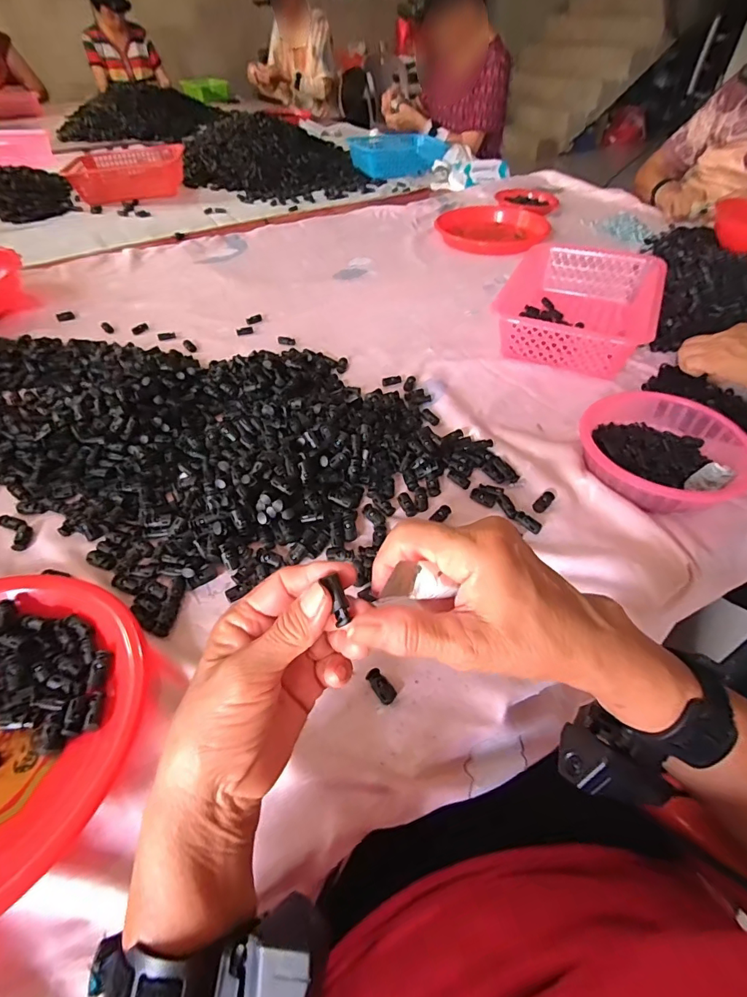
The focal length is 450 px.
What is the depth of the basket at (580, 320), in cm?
72.5
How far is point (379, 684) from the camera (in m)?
0.35
